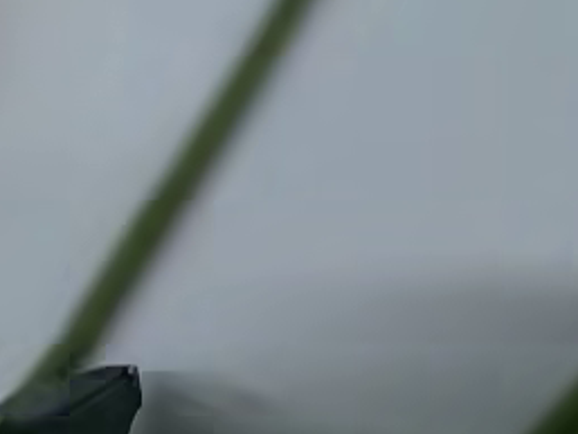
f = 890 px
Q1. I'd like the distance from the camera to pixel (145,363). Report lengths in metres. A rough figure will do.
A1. roughly 0.11 metres

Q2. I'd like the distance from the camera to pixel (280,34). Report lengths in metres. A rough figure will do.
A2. roughly 0.13 metres

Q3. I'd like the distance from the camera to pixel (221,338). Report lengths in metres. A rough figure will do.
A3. roughly 0.11 metres

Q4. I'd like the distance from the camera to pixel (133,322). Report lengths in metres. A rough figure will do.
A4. roughly 0.11 metres

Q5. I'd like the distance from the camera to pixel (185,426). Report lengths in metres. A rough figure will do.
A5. roughly 0.11 metres

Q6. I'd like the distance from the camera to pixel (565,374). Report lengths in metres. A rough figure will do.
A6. roughly 0.11 metres

